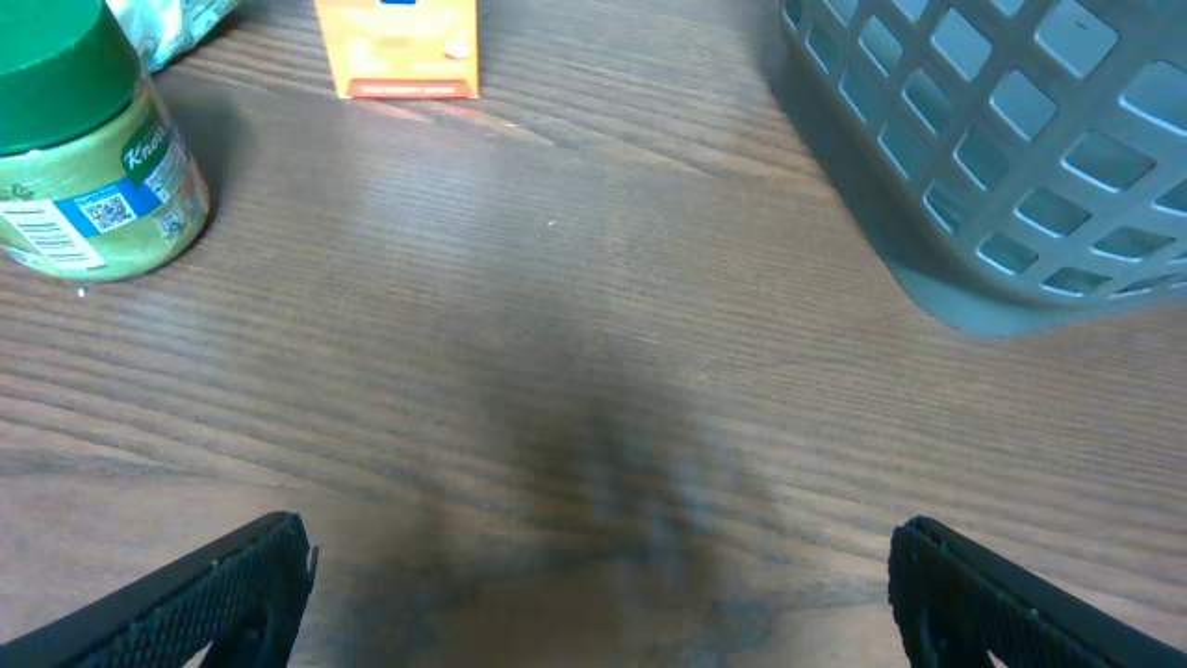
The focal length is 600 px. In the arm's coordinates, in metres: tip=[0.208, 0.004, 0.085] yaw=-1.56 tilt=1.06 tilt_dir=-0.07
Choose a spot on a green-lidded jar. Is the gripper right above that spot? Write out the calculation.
Green-lidded jar: pixel (104, 203)
Spot straight below the gripper: (547, 637)
Offset right in the picture ≈ -0.153 m
Offset up in the picture ≈ 0.116 m
Picture right, in the arm's axes = (cos(yaw), sin(yaw)) = (cos(-1.56), sin(-1.56)) = (0.011, -1.000)
Picture up, in the arm's axes = (-sin(yaw), cos(yaw)) = (1.000, 0.011)
Move = offset right * picture right + offset up * picture up = -0.153 * (0.011, -1.000) + 0.116 * (1.000, 0.011) = (0.114, 0.154) m
Goal = tip + move = (0.208, 0.004) + (0.114, 0.154) = (0.322, 0.158) m
Length of the move = sqrt(0.114^2 + 0.154^2) = 0.192 m
Lined up (within 0.02 m)? 0.192 >= 0.02, so no
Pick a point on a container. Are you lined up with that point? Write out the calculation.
Container: pixel (1058, 64)
Spot straight below the gripper: (547, 637)
Offset right in the picture ≈ 0.117 m
Offset up in the picture ≈ 0.121 m
Picture right, in the arm's axes = (cos(yaw), sin(yaw)) = (cos(-1.56), sin(-1.56)) = (0.011, -1.000)
Picture up, in the arm's axes = (-sin(yaw), cos(yaw)) = (1.000, 0.011)
Move = offset right * picture right + offset up * picture up = 0.117 * (0.011, -1.000) + 0.121 * (1.000, 0.011) = (0.122, -0.116) m
Goal = tip + move = (0.208, 0.004) + (0.122, -0.116) = (0.330, -0.112) m
Length of the move = sqrt(0.122^2 + (-0.116)^2) = 0.168 m
Lined up (within 0.02 m)? 0.168 >= 0.02, so no
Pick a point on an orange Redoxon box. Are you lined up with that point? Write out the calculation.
Orange Redoxon box: pixel (401, 43)
Spot straight below the gripper: (547, 637)
Offset right in the picture ≈ -0.082 m
Offset up in the picture ≈ 0.234 m
Picture right, in the arm's axes = (cos(yaw), sin(yaw)) = (cos(-1.56), sin(-1.56)) = (0.011, -1.000)
Picture up, in the arm's axes = (-sin(yaw), cos(yaw)) = (1.000, 0.011)
Move = offset right * picture right + offset up * picture up = -0.082 * (0.011, -1.000) + 0.234 * (1.000, 0.011) = (0.233, 0.085) m
Goal = tip + move = (0.208, 0.004) + (0.233, 0.085) = (0.441, 0.089) m
Length of the move = sqrt(0.233^2 + 0.085^2) = 0.248 m
Lined up (within 0.02 m)? 0.248 >= 0.02, so no
